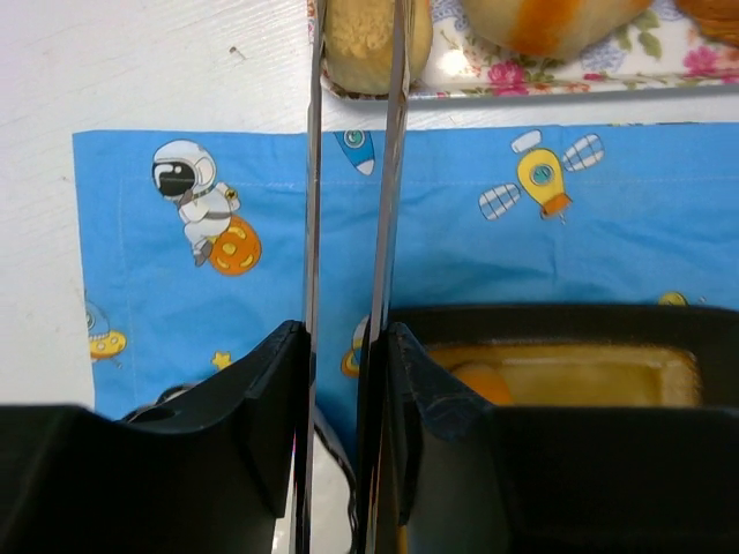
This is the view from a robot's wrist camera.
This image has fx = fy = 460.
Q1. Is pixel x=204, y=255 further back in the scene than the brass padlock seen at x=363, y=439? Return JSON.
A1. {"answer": null}

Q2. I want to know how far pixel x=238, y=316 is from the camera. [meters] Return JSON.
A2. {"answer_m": 0.263}

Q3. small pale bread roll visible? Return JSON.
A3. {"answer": true}

